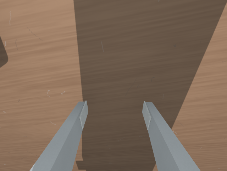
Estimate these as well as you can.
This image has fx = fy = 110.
<question>How far does the camera sit from the surface at 149,1? Tell me briefly.</question>
<answer>The depth at the surface at 149,1 is 7.1 cm.</answer>
<question>How far does the camera sit from the surface at 92,47? Tell me briefly.</question>
<answer>The depth at the surface at 92,47 is 8.6 cm.</answer>
<question>How far does the camera sit from the surface at 102,100? Tell me briefly.</question>
<answer>The depth at the surface at 102,100 is 11.4 cm.</answer>
<question>How far does the camera sit from the surface at 123,19? Tell me briefly.</question>
<answer>The depth at the surface at 123,19 is 7.7 cm.</answer>
